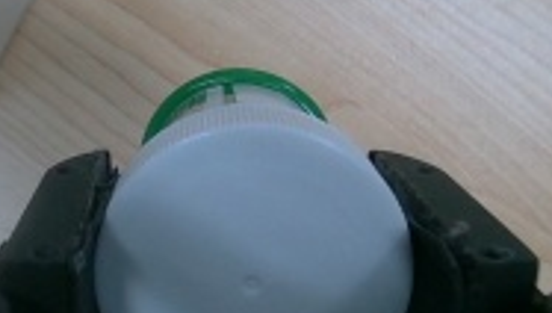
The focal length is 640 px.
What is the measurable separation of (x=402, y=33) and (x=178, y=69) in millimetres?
75

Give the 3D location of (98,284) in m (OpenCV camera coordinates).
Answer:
(-0.023, 0.017, 0.082)

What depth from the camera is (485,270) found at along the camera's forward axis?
75 millimetres

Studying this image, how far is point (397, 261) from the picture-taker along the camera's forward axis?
8.5 centimetres

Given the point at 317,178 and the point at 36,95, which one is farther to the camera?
the point at 36,95

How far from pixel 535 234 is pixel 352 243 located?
175 mm

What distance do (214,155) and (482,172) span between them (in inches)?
6.77

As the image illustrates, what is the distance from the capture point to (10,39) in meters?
0.211

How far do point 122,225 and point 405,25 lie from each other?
160 mm

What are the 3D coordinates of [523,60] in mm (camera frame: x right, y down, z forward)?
(80, -31, 224)

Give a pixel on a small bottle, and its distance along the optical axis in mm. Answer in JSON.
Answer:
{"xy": [252, 264], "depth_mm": 82}

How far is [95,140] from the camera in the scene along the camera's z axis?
0.221m

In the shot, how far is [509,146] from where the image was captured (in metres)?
0.230

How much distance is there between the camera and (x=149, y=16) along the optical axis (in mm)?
212

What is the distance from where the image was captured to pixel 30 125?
0.218 metres

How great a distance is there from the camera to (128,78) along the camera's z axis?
8.53 inches

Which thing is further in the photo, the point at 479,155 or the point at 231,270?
the point at 479,155

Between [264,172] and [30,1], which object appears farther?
[30,1]
